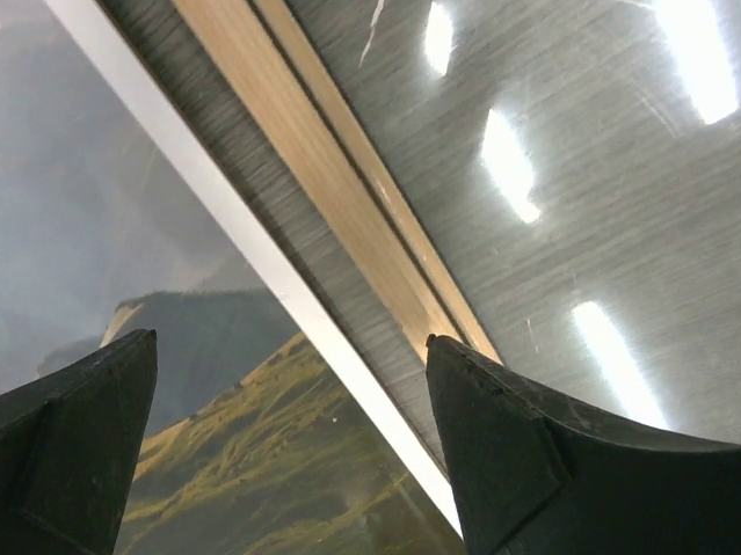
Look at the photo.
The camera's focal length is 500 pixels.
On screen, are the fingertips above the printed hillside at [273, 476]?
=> yes
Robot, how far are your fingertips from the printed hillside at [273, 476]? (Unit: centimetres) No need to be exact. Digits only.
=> 12
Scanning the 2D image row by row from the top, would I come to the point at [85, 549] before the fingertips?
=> no
